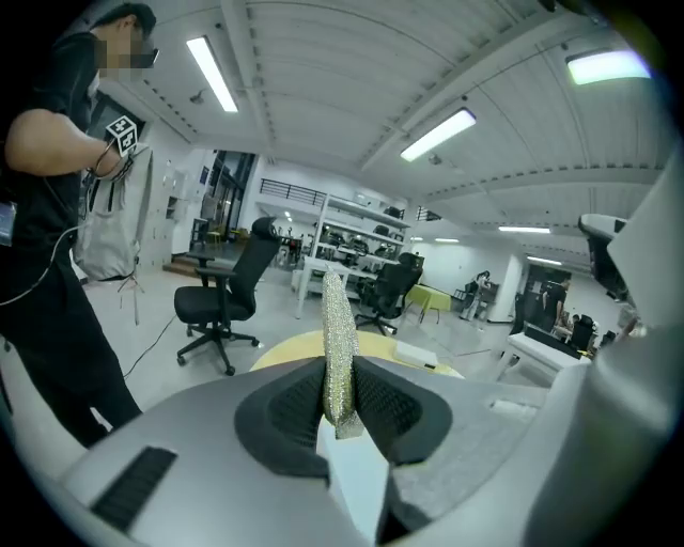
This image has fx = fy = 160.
Operator: Which one is closer up, the spot at (228,308) or the spot at (264,313)?
Robot: spot at (228,308)
Operator: From where the camera stands, is the spot at (196,303) or the spot at (466,216) closer?
Robot: spot at (196,303)
Operator: How far off is the spot at (465,346) from whoever took this picture? In m, please. Just the number.
Robot: 2.34
Operator: How far apart are the spot at (466,216) and the spot at (264,313) in real space, point to point? In m, please. Just the number.
Robot: 5.73
Operator: Kindly provide the distance between the spot at (228,308) and the spot at (465,346). In m, please. Just the number.
Robot: 3.44
